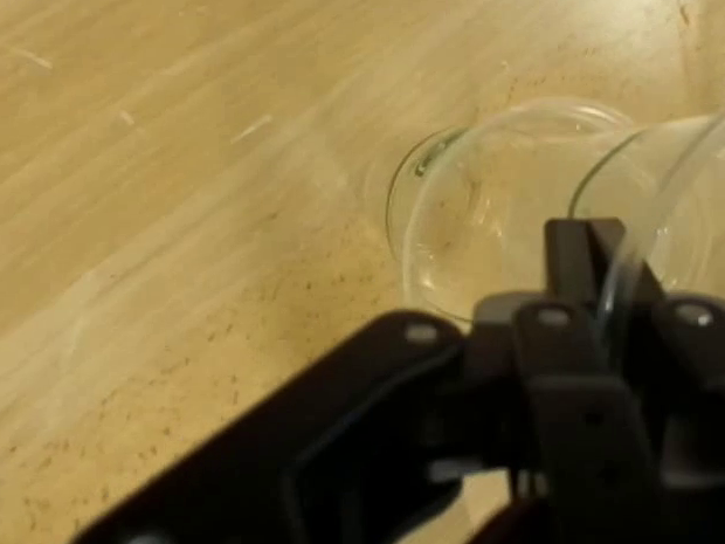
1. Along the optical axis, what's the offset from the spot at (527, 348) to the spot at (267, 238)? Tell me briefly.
0.213 meters behind.
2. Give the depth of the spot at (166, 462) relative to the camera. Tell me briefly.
Maybe 0.336 meters.
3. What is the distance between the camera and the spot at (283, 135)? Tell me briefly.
The camera is 0.322 meters from the spot at (283, 135).
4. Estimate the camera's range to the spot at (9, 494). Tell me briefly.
Somewhere near 0.325 meters.
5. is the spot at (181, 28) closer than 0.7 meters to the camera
yep
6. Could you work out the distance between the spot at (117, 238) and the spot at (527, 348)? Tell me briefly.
Around 0.229 meters.
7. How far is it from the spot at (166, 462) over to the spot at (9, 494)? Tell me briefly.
Around 0.054 meters.
